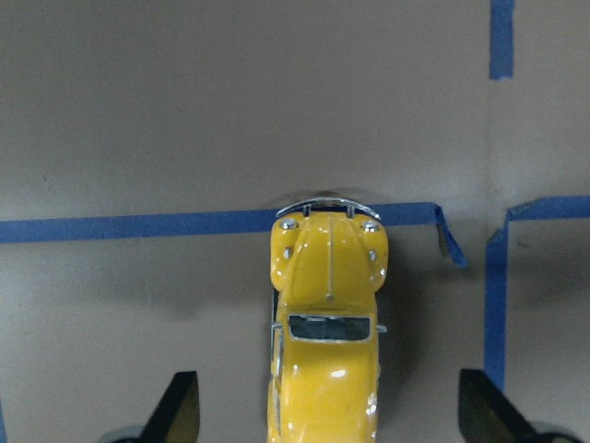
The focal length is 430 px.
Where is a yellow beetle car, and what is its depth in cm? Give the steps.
Position in the image: (328, 240)
Opposite edges: (273, 319), (376, 321)
Apparent size = √((376 - 273)² + (321 - 319)²) = 103 px
True size ≈ 4.1 cm
Depth = focal length × true size / apparent size = 430 × 4.1 / 103 = 17.1 cm
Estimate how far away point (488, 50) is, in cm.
18.1
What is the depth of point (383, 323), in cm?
19.9
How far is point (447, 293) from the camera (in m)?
0.197
